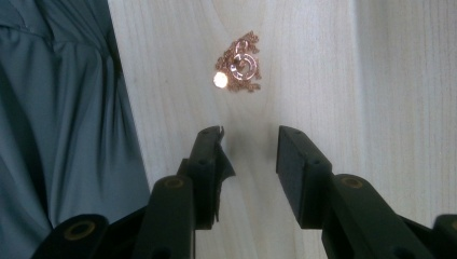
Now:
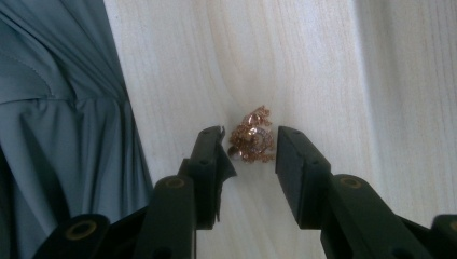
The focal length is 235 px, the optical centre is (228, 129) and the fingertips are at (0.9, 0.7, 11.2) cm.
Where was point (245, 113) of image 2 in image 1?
[233, 40]
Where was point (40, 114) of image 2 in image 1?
[12, 46]
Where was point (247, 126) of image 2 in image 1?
[234, 53]
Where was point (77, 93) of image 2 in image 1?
[54, 32]
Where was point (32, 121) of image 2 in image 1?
[3, 51]
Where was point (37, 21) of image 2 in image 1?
out of view
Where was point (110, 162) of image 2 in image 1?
[88, 113]
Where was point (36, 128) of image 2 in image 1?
[6, 61]
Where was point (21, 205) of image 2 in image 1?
out of view
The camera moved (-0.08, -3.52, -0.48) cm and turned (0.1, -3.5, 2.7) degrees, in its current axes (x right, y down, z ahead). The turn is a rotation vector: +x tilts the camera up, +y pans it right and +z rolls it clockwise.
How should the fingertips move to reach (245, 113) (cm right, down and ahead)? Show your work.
In image 1: (233, 40)
Lens distortion: small
Corrected for the turn = (233, 40) rotated by (-0.1, 3.5, -2.7) degrees = (243, 40)
Parallax in y = 40 - 113 = -73 px
Pixels from centre = 40 - 129 = -89 px
Depth = (focal length * move down - pixels from centre * move ahead) / parallax = (235 * (-3.52) - (-89) * (-0.48)) / (-73) = (-827.2 - 42.72) / (-73) = -869.92 / (-73) = 11.9 cm
Right of the camera = (x - centre x) * depth / focal length = (245 - 228) * 11.9 / 235 = 0.9 cm
Down from the camera = (y - centre y) * depth / focal length = (113 - 129) * 11.9 / 235 = -0.8 cm
From the fingertips = (right, down, depth) - fingertips = (0.9, -0.8, 11.9) - (0.9, 0.7, 11.2) = (0.0, -1.5, 0.7) cm
Between the fingers? maybe
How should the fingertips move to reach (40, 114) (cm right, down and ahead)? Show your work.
In image 1: (12, 46)
Lens distortion: small
Corrected for the turn = (12, 46) rotated by (-0.1, 3.5, -2.7) degrees = (34, 60)
Parallax in y = 60 - 114 = -54 px
Pixels from centre = 60 - 129 = -69 px
Depth = (focal length * move down - pixels from centre * move ahead) / parallax = (235 * (-3.52) - (-69) * (-0.48)) / (-54) = (-827.2 - 33.12) / (-54) = -860.32 / (-54) = 15.9 cm
Right of the camera = (x - centre x) * depth / focal length = (40 - 228) * 15.9 / 235 = -12.7 cm
Down from the camera = (y - centre y) * depth / focal length = (114 - 129) * 15.9 / 235 = -1.0 cm
From the fingertips = (right, down, depth) - fingertips = (-12.7, -1.0, 15.9) - (0.9, 0.7, 11.2) = (-13.6, -1.7, 4.7) cm
Between the fingers? no
